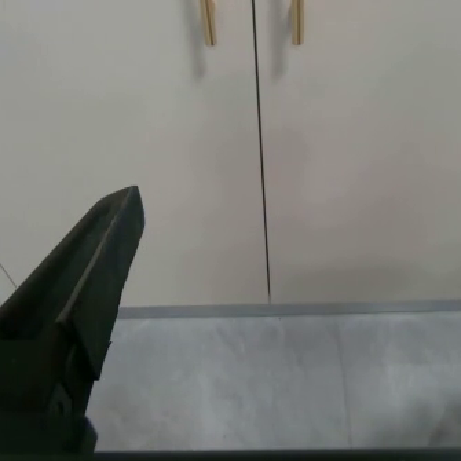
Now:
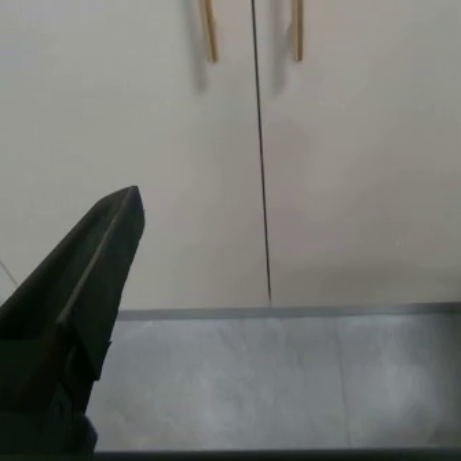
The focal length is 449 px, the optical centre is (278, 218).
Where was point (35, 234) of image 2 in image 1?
[29, 228]
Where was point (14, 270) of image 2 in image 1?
[12, 270]
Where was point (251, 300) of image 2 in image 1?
[250, 297]
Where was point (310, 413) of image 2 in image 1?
[310, 413]
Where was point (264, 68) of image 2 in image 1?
[264, 54]
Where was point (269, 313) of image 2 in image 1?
[268, 311]
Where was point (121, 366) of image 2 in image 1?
[118, 366]
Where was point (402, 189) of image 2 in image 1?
[404, 181]
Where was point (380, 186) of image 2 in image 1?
[381, 178]
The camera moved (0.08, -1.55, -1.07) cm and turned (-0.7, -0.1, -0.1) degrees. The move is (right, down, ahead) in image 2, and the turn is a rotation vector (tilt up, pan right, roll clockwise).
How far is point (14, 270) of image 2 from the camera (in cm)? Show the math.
Match in image 1: (12, 270)
Lens distortion: small
Corrected for the turn = (12, 270) rotated by (0.7, 0.1, 0.1) degrees = (13, 264)
Parallax in y = 264 - 270 = -6 px, too small to triangulate
Depth ≈ 64.2 cm
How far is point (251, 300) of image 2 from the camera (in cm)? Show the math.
Match in image 1: (250, 297)
Lens distortion: small
Corrected for the turn = (250, 297) rotated by (0.7, 0.1, 0.1) degrees = (251, 291)
Parallax in y = 291 - 300 = -9 px, too small to triangulate
Depth ≈ 71.0 cm
